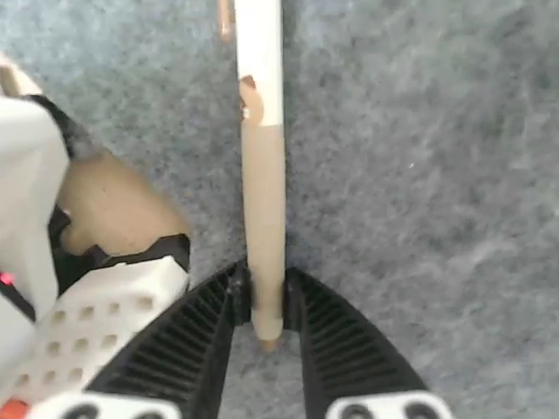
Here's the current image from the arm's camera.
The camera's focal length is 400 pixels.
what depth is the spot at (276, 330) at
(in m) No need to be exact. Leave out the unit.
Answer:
0.13
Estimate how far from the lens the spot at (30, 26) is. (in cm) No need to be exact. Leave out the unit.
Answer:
11
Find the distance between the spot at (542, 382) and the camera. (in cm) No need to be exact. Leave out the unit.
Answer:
14
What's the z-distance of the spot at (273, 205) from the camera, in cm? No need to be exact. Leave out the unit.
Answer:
12
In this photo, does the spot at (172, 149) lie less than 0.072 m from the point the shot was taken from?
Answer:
No.
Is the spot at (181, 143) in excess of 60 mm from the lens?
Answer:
Yes.
